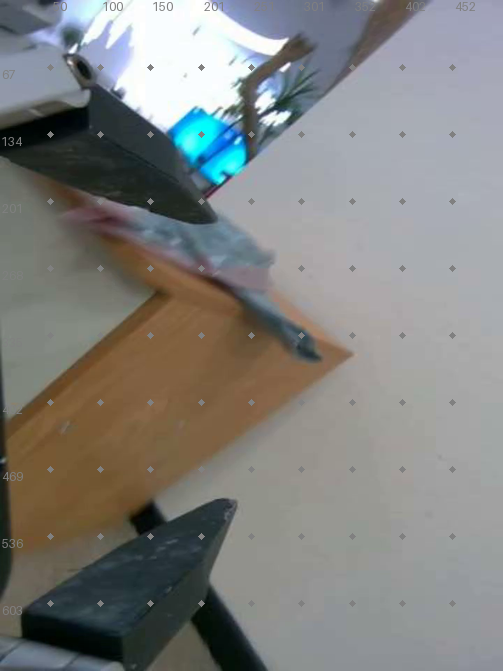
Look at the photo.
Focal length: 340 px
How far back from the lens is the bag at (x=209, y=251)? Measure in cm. 28.8 centimeters
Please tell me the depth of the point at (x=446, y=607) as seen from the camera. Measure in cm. 45.5 centimeters
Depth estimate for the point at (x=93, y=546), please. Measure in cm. 56.9 centimeters
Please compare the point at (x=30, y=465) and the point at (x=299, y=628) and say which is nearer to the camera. the point at (x=30, y=465)
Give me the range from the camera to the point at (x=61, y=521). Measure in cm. 47.6 centimeters
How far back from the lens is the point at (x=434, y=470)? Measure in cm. 48.5 centimeters
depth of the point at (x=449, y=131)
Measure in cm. 56.5 centimeters
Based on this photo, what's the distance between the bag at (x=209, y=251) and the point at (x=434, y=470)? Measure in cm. 39.7 centimeters
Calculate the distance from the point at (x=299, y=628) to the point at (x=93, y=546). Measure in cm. 27.6 centimeters
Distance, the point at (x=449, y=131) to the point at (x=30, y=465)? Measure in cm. 66.5 centimeters
